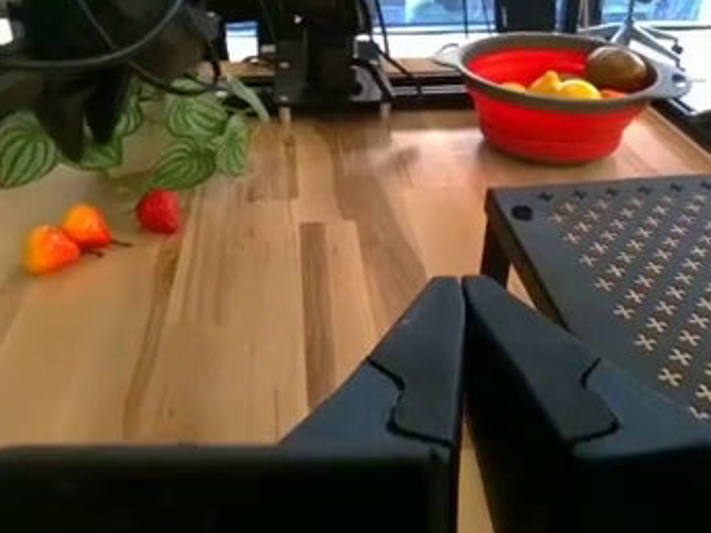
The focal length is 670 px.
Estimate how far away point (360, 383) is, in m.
0.069
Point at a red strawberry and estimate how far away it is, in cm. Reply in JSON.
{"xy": [160, 207], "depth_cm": 51.7}
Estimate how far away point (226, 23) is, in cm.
106.3
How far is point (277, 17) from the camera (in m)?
1.016
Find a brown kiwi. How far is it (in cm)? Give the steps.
Position in the image: (614, 67)
Edges: (588, 63), (649, 74)
Apparent size = √((649 - 588)² + (74 - 63)²) = 62 px
Physical size ≈ 6.1 cm
Depth = focal length · physical size / apparent size = 670 · 6.1 / 62 = 65.9 cm
